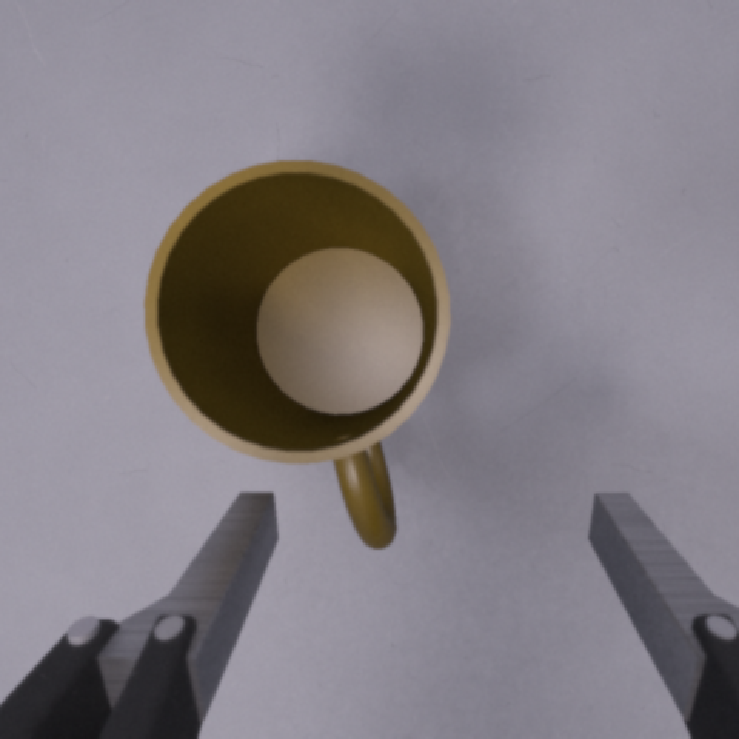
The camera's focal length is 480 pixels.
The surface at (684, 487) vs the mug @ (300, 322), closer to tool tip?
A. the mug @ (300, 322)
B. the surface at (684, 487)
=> A
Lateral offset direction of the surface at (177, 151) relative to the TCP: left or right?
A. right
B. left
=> B
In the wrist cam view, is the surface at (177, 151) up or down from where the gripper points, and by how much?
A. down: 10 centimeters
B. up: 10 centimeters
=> B
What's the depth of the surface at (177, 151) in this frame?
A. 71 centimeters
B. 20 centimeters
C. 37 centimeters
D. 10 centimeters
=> B
